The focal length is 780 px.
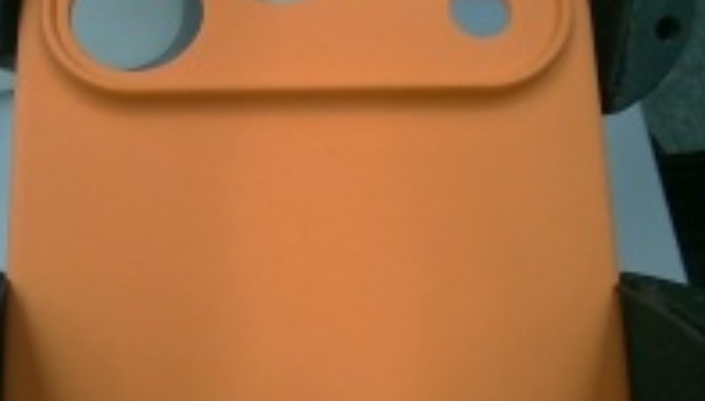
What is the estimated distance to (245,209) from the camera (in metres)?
0.09

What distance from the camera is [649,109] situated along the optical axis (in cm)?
110.3

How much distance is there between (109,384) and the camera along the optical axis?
79mm

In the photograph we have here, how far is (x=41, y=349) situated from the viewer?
0.08 m

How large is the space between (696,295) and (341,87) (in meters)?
0.04

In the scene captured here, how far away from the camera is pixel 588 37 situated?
0.10m

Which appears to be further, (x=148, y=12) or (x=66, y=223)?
(x=148, y=12)

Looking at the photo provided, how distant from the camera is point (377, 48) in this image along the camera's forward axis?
0.09 metres

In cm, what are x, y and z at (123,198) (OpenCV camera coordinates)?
(-2.6, 0.0, 8.5)

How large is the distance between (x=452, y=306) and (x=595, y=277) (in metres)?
0.02

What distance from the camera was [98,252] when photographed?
0.08 metres

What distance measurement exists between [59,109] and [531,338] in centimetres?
5.9

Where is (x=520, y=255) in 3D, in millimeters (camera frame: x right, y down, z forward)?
(18, 6, 90)

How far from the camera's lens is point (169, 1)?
24.4 centimetres

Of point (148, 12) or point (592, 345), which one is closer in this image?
point (592, 345)

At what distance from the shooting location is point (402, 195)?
90 mm

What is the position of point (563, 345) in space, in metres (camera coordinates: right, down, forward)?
(0.023, 0.016, 0.088)

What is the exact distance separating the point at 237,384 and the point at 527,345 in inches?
1.25

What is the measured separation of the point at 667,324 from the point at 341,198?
3.5 centimetres
